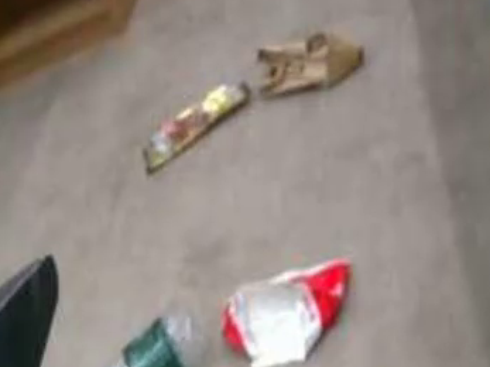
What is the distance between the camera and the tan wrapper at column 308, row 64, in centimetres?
114.7 cm
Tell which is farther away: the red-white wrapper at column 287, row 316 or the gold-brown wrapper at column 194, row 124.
the gold-brown wrapper
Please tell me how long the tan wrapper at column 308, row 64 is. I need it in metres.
0.173 m
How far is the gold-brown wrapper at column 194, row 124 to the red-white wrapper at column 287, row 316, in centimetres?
46.6 cm
